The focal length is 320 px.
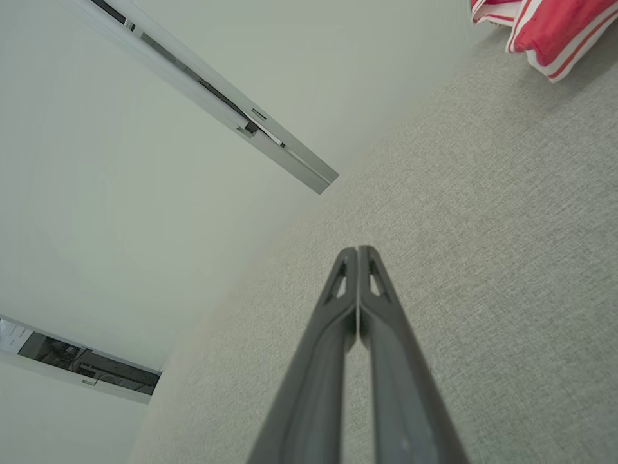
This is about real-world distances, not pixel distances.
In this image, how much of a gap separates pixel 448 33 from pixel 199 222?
74.3cm

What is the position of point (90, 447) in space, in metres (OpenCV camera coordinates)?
(-0.581, 0.574, 0.883)

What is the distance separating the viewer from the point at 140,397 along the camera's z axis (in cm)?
102.8

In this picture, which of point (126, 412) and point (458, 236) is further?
point (126, 412)

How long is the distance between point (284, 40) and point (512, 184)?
0.59 meters

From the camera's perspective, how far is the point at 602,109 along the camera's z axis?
0.17 m

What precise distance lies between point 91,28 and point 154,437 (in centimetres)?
73.0

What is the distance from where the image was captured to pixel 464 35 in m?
0.61

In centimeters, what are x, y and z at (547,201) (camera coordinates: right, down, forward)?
(13.9, -1.8, 16.9)

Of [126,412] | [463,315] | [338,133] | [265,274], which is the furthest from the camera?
[126,412]

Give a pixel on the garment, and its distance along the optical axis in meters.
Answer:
(553, 26), 0.166 meters

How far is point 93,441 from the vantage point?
892mm

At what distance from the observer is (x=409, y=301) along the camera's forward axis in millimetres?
214

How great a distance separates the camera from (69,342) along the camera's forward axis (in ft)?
3.68

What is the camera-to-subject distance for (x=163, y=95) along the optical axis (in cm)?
70.4

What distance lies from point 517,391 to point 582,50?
208mm

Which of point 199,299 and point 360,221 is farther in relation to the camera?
point 199,299

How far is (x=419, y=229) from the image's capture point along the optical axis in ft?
0.80
